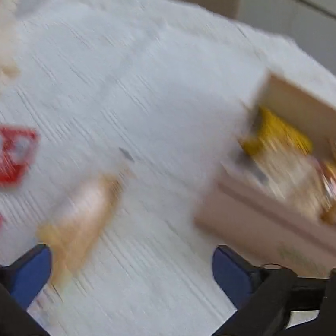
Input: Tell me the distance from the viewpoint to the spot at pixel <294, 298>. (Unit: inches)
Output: 3.3 inches
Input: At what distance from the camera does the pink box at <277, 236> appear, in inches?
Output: 9.5 inches
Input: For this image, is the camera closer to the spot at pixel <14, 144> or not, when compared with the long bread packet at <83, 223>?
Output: no
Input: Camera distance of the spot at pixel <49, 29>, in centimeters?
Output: 45.4 centimeters
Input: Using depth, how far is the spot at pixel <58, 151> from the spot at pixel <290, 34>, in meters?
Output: 1.248 meters
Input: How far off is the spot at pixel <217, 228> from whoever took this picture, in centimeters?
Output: 26.7 centimeters
